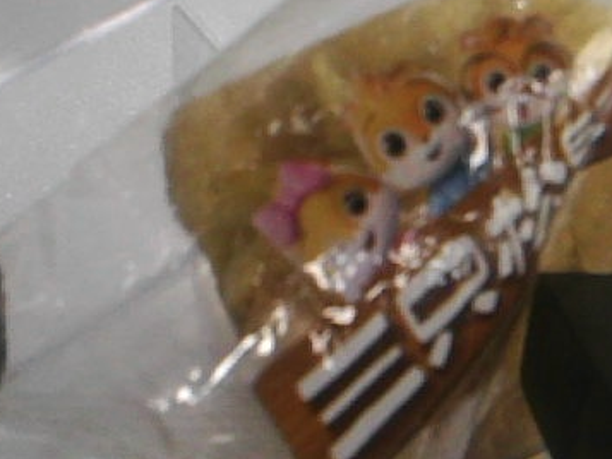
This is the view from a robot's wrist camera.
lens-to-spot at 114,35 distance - 33.9 centimetres.
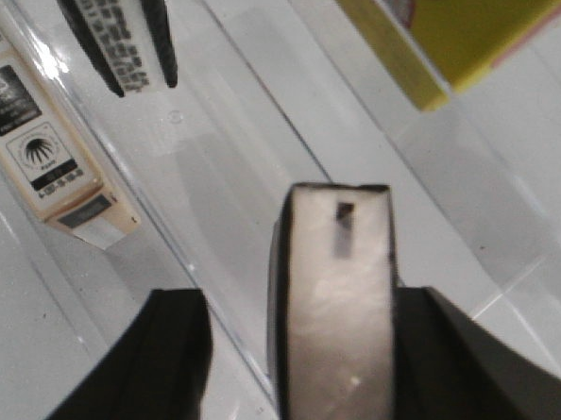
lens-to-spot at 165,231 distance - 24.2 centimetres.
